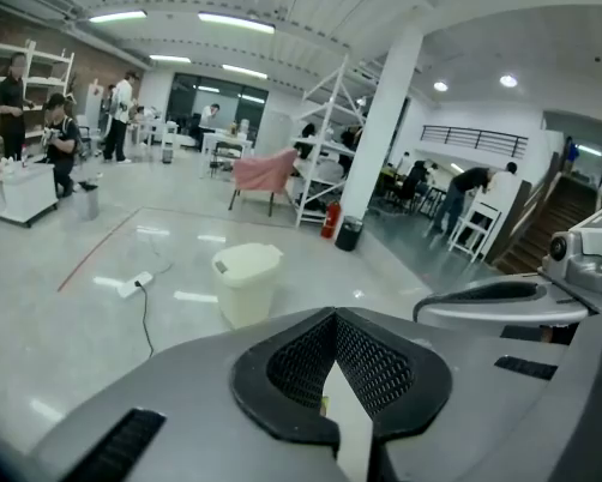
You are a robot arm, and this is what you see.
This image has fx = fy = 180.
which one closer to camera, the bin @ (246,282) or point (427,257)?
That would be the bin @ (246,282).

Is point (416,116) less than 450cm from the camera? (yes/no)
no

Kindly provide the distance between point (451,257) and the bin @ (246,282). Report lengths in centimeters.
It's about 212.2cm.

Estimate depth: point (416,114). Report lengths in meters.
About 5.796m.

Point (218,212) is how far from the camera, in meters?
Looks like 1.926m.

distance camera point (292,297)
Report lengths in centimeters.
The camera is 117.3cm from point (292,297).

